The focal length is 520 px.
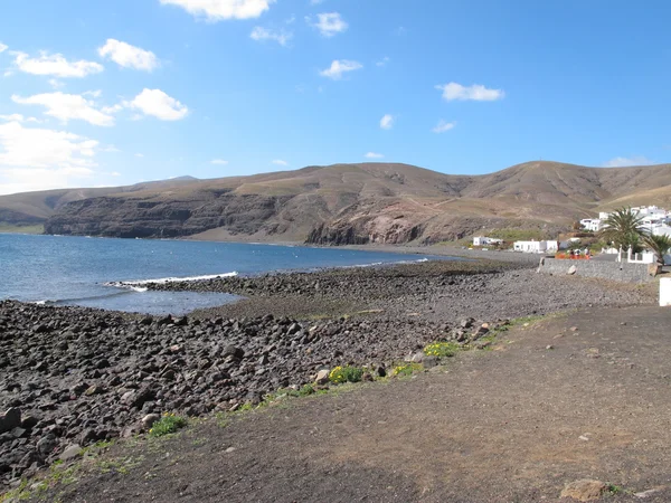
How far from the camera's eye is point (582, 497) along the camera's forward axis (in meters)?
5.14

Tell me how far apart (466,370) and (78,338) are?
596 inches

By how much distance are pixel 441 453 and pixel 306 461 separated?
5.73 ft

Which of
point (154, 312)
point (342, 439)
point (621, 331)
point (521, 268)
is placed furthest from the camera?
point (521, 268)

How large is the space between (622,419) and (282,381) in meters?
6.65

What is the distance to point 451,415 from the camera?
8297mm

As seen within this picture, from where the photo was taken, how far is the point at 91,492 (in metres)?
6.46

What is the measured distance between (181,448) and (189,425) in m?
1.18

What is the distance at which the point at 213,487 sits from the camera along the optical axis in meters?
6.26

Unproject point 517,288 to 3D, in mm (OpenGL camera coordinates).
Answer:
(11961, -2466, -34281)

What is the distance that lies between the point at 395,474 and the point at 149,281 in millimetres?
47111

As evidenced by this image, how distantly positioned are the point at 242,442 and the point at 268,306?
23.4 m

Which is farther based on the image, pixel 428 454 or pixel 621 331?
pixel 621 331

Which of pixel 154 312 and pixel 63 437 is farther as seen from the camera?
pixel 154 312

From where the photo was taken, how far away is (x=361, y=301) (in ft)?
104

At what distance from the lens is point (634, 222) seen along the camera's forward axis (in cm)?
4509

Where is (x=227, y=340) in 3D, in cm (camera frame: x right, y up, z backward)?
(-384, -316, -1852)

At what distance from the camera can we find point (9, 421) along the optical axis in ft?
32.0

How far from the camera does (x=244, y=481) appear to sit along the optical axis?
6352 millimetres

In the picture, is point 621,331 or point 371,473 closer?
point 371,473

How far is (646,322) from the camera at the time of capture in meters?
16.3

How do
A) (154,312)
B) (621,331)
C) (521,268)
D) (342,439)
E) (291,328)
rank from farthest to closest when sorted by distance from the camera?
(521,268) → (154,312) → (291,328) → (621,331) → (342,439)

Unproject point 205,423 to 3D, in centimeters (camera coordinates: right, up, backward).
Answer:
(-221, -291, -883)
